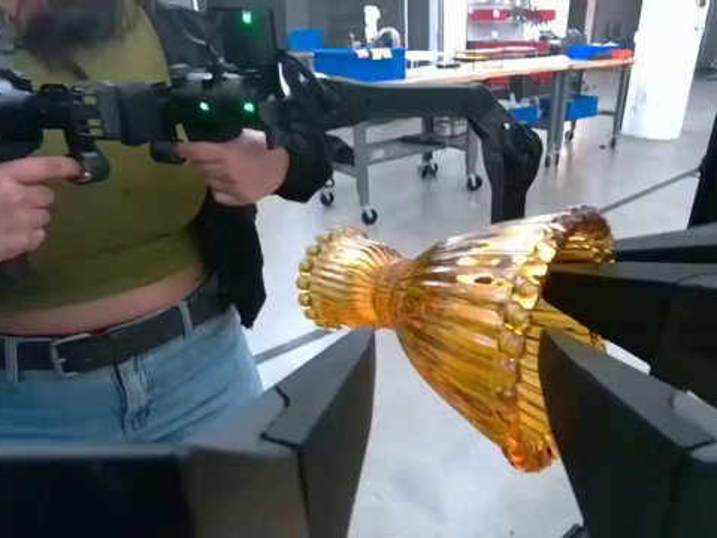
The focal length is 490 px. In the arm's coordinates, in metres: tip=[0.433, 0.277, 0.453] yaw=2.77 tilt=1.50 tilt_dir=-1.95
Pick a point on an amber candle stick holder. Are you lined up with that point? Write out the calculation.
Amber candle stick holder: at (465, 308)
Where the gripper would land, going straight down: (464, 352)
Error right in the picture ≈ 0.001 m
Error up in the picture ≈ 0.009 m
Picture right, in the arm's axes = (cos(yaw), sin(yaw)) = (cos(2.77), sin(2.77)) = (-0.932, 0.363)
Picture up, in the arm's axes = (-sin(yaw), cos(yaw)) = (-0.363, -0.932)
Move = error right × picture right + error up × picture up = 0.001 × (-0.932, 0.363) + 0.009 × (-0.363, -0.932) = (-0.004, -0.008) m
Target = tip + move = (0.433, 0.277) + (-0.004, -0.008) = (0.429, 0.269) m
Distance to move = √((-0.004)² + (-0.008)²) = 0.009 m
Lined up (within 0.02 m)? 0.009 < 0.02, so yes
